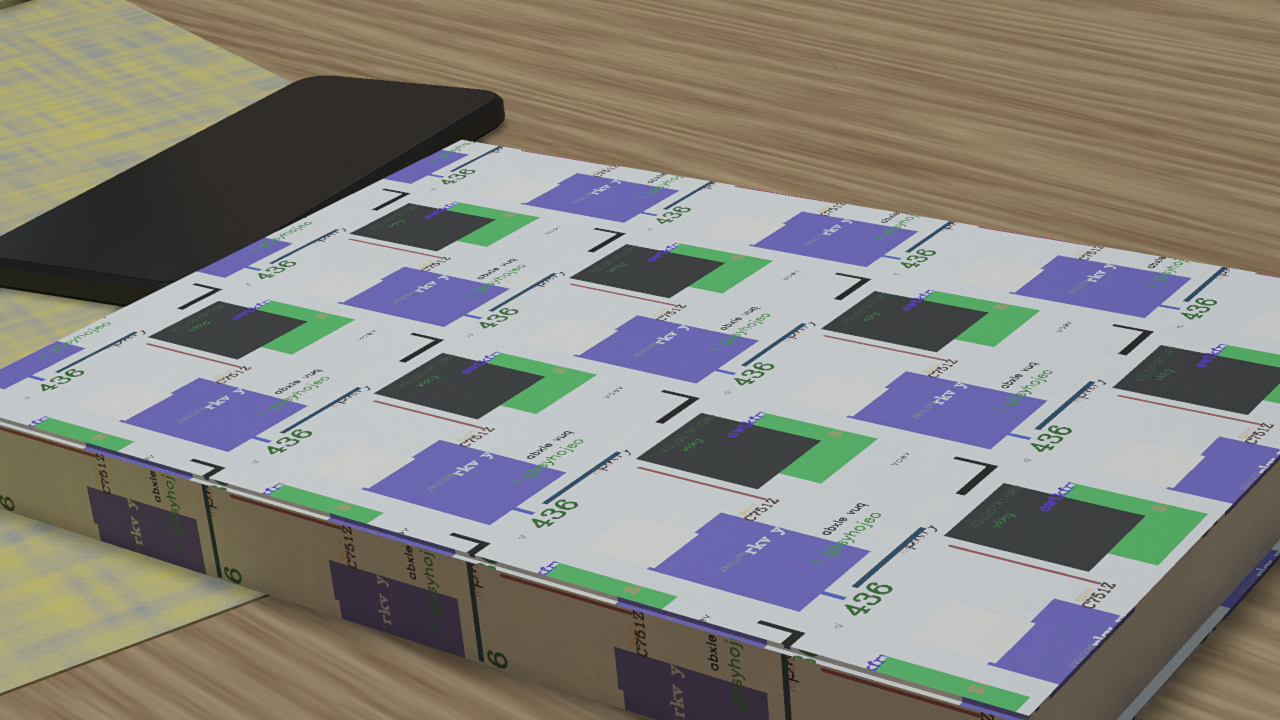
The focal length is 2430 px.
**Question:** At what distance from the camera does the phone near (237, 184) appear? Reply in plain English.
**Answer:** About 643 millimetres.

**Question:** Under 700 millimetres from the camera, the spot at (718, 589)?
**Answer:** Yes

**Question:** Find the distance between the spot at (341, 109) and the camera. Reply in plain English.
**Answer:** Depth: 694 millimetres.

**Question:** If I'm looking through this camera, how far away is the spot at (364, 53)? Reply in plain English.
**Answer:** It's 774 millimetres away.

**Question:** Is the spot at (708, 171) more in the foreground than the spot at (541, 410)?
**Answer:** No

